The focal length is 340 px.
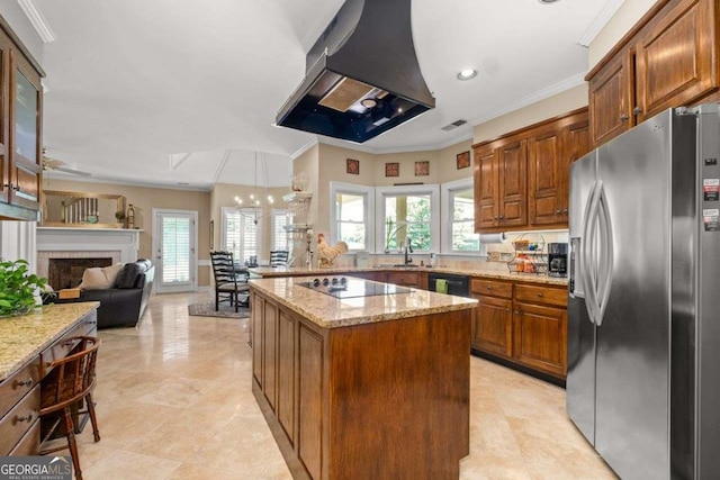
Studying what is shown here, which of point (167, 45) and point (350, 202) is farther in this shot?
point (350, 202)

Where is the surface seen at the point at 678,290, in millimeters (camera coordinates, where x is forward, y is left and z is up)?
(1409, -1341, -213)

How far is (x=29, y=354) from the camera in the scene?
4.20ft

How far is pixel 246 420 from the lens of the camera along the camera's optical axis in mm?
2363

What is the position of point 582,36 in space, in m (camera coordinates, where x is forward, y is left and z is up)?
(2.55, -1.69, 1.55)

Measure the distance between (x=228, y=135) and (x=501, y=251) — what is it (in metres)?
3.99

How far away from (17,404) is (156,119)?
12.7 ft

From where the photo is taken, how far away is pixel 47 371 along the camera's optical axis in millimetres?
1598

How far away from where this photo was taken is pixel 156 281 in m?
8.36

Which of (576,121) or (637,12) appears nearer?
(637,12)

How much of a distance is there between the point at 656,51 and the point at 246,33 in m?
2.62

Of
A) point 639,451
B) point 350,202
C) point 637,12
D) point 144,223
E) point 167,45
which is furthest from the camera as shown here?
point 144,223

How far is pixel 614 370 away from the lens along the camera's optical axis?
1800 mm

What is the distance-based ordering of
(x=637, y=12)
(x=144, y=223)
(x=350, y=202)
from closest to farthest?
(x=637, y=12) < (x=350, y=202) < (x=144, y=223)

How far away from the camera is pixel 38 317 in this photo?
1.86 meters

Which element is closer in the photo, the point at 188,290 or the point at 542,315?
the point at 542,315

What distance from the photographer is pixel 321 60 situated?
1.66 meters

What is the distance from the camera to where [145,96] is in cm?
357

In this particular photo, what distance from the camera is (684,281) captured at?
54.8 inches

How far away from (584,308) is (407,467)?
4.82ft

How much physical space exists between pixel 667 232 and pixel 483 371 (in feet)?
7.40

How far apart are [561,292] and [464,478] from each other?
1.72 metres

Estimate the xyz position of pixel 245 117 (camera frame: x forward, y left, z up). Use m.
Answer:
(4.12, 1.40, 1.51)
